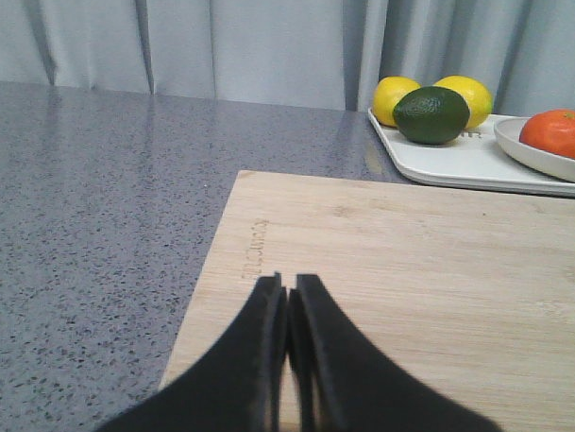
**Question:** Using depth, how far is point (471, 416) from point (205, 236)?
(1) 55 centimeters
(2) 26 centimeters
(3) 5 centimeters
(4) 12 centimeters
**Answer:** (2) 26 centimeters

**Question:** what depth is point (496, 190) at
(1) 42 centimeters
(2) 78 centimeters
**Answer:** (1) 42 centimeters

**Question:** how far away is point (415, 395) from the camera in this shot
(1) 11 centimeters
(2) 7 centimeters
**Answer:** (2) 7 centimeters

